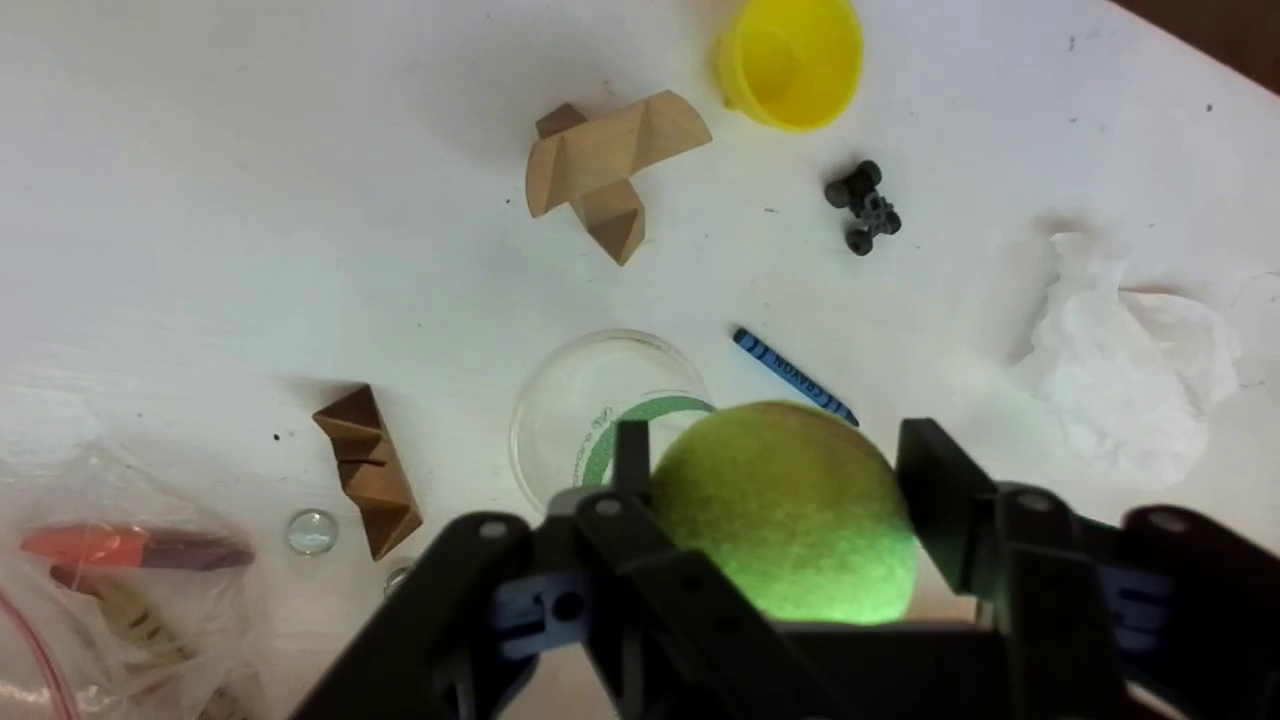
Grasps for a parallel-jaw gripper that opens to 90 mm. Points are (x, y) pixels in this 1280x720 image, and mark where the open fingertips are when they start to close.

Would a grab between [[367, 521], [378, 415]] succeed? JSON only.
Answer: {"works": false, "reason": "too_narrow"}

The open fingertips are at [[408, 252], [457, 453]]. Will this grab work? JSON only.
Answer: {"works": false, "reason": "misses"}

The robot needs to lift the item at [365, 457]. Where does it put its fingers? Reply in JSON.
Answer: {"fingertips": [[316, 489], [427, 448]]}

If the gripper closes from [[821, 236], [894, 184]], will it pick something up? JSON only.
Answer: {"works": true}

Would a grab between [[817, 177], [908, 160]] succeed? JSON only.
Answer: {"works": false, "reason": "slips"}

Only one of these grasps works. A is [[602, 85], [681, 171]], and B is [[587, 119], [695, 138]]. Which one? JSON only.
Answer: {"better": "A", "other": "finger_hits_object"}

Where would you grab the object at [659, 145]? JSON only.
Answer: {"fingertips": [[498, 146], [694, 154]]}

